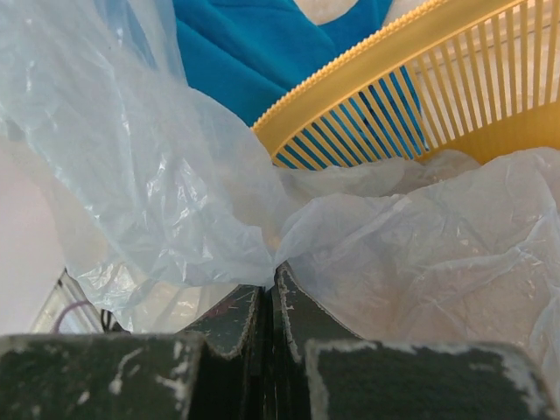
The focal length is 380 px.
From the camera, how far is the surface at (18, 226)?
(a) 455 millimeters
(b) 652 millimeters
(b)
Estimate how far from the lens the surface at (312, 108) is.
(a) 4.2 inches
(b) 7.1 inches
(b)
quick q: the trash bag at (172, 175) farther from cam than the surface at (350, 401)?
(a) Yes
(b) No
(a)
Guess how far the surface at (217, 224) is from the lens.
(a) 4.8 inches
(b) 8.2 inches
(a)
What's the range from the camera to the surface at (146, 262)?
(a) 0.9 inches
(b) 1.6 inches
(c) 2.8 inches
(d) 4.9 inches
(d)
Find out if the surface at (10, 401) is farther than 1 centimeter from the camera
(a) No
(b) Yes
(b)
